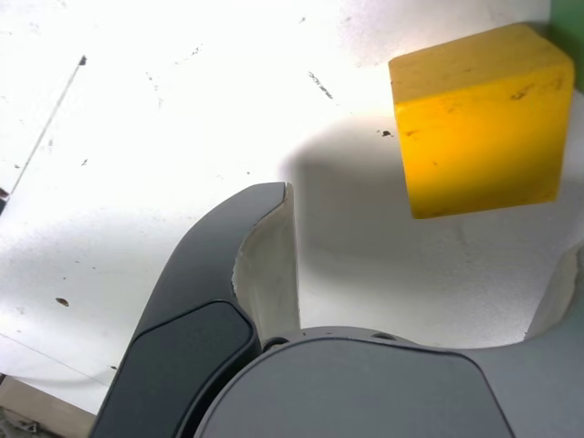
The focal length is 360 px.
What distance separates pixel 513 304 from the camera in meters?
0.189

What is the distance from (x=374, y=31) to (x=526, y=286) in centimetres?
14.6

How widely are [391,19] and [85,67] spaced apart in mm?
119

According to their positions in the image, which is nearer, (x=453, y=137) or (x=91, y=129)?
(x=453, y=137)

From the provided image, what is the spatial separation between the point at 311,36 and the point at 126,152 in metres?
0.101

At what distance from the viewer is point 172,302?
0.076 meters

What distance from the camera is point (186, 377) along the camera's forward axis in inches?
2.43

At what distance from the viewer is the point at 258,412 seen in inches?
2.06

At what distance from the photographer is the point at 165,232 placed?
198 mm

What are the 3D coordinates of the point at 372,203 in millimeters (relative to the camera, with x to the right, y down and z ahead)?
(38, -8, 162)

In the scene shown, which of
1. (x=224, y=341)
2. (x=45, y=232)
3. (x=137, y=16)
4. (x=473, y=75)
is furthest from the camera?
(x=45, y=232)

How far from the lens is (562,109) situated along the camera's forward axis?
0.086 meters

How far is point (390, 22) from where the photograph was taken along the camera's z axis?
115mm

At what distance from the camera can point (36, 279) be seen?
0.255 m

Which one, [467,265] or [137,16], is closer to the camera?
[137,16]

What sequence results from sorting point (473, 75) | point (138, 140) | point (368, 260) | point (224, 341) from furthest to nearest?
point (368, 260) > point (138, 140) > point (473, 75) > point (224, 341)

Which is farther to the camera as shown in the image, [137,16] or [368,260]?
[368,260]

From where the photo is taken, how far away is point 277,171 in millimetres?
159

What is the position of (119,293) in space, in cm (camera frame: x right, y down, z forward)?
(-11.8, 5.1, 24.7)

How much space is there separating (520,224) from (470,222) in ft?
0.068

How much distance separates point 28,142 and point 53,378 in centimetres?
31.8

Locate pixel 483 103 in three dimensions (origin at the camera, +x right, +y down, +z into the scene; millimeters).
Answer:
(49, -29, 88)

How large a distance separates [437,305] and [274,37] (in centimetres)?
16.1
